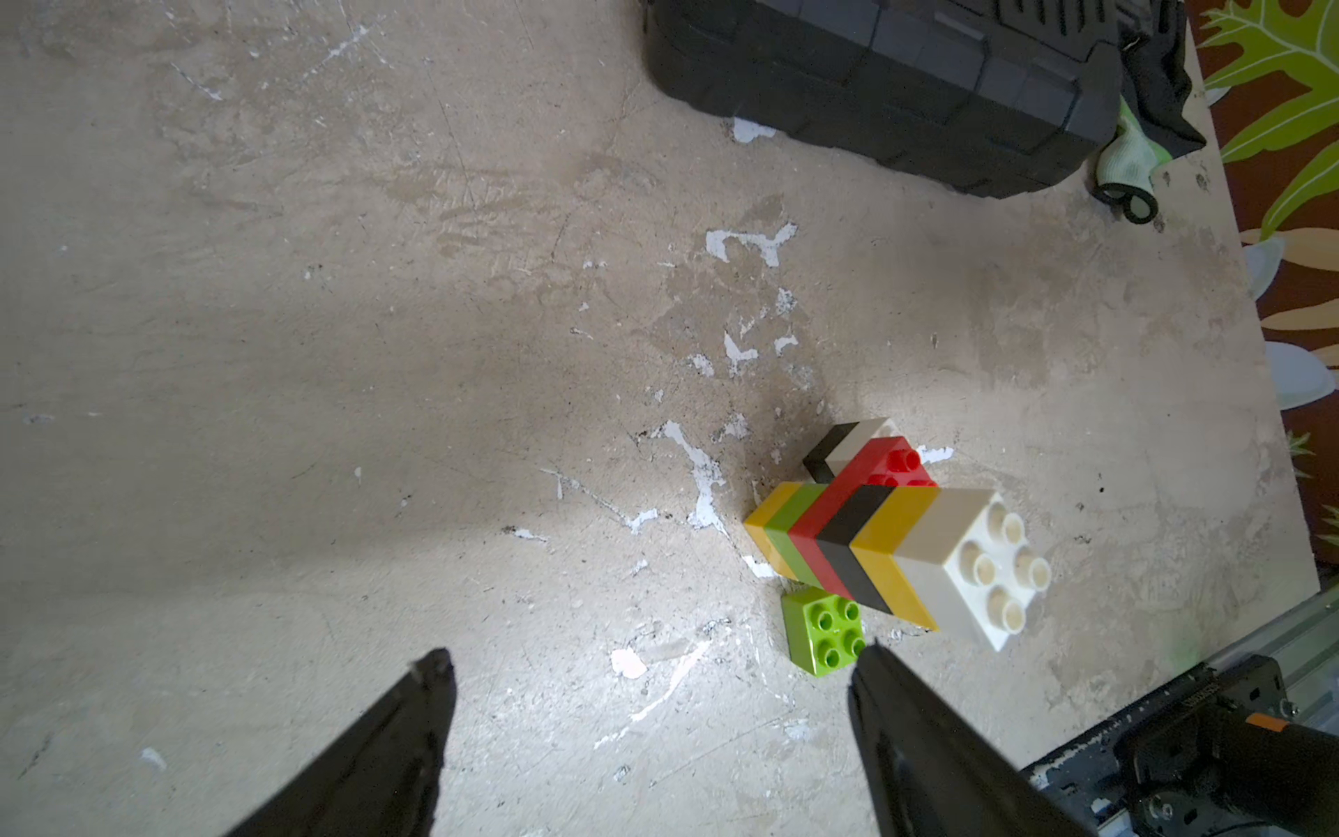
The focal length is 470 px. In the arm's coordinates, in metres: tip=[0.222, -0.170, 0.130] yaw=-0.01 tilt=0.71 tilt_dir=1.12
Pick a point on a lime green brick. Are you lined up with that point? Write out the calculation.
Lime green brick: pixel (825, 635)
Going straight down, the gripper lands at: (570, 576)
Gap right in the picture ≈ 0.119 m
Gap up in the picture ≈ -0.030 m
Picture right, in the arm's axes = (cos(yaw), sin(yaw)) = (cos(-0.01), sin(-0.01)) = (1.000, -0.010)
Picture up, in the arm's axes = (-sin(yaw), cos(yaw)) = (0.010, 1.000)
Move = gap right × picture right + gap up × picture up = 0.119 × (1.000, -0.010) + (-0.030) × (0.010, 1.000) = (0.119, -0.031) m
New position = tip + move = (0.222, -0.170) + (0.119, -0.031) = (0.341, -0.201) m
Distance to move = √(0.119² + (-0.031)²) = 0.123 m
Lined up (within 0.02 m)? 0.123 ≥ 0.02, so no
